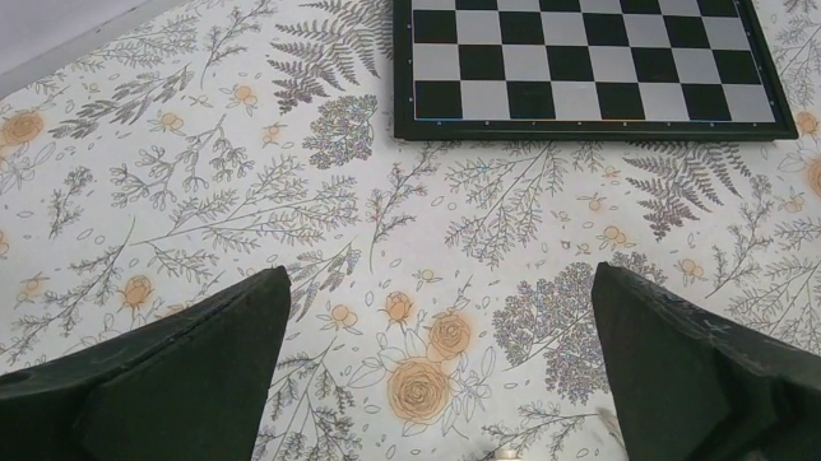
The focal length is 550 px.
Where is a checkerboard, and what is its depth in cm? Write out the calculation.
Location: (576, 32)
Edges: (397, 18), (754, 18)
Size in pixels = 754 − 397 = 357 px
True size ≈ 31.0 cm
Distance from the camera = focal length × true size / size in pixels = 550 × 31.0 / 357 = 47.8 cm
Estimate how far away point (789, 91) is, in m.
0.472
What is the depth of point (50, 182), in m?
0.386
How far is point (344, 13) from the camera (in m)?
0.469
